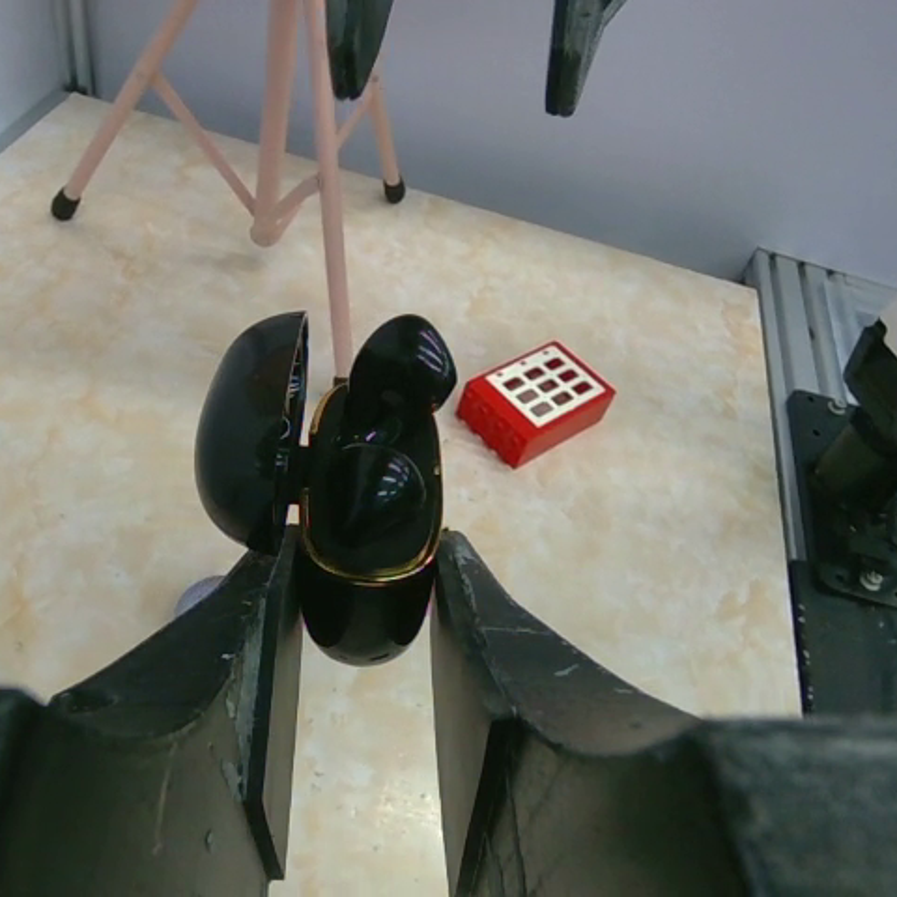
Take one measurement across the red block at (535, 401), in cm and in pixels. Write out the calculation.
Real size ≈ 7.0 cm
Edge pixels: (512, 360), (558, 442)
Apparent size = sqrt((558 - 512)^2 + (442 - 360)^2) = 94 px
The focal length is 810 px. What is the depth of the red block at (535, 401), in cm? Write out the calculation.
Distance from the camera = focal length * real size / apparent size = 810 * 7.0 / 94 = 60.3 cm
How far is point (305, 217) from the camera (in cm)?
73.3
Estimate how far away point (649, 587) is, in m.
0.521
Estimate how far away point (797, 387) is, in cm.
68.0
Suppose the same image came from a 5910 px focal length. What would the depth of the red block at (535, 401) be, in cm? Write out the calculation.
Distance from the camera = focal length * real size / apparent size = 5910 * 7.0 / 94 = 440.1 cm
